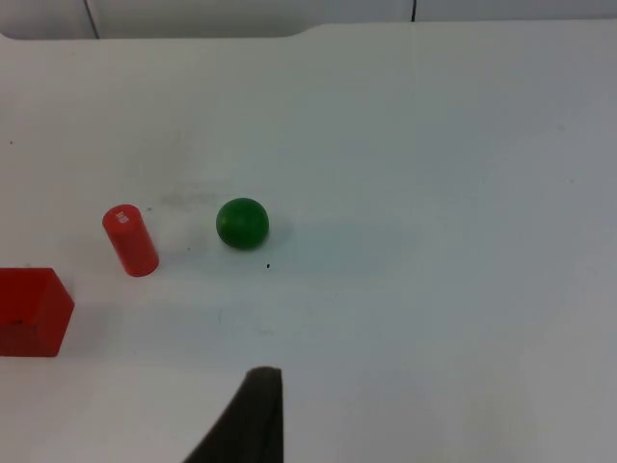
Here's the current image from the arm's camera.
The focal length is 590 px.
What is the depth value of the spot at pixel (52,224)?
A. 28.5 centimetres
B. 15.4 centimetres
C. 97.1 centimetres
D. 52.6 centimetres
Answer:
D.
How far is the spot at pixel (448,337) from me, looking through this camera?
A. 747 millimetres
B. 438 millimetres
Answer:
B.
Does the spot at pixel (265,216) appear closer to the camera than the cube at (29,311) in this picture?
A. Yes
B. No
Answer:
B.
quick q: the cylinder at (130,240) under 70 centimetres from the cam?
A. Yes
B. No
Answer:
A.
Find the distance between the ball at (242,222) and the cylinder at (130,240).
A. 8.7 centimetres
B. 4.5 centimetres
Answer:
A.
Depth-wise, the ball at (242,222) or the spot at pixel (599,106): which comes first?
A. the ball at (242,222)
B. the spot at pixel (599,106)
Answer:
A.
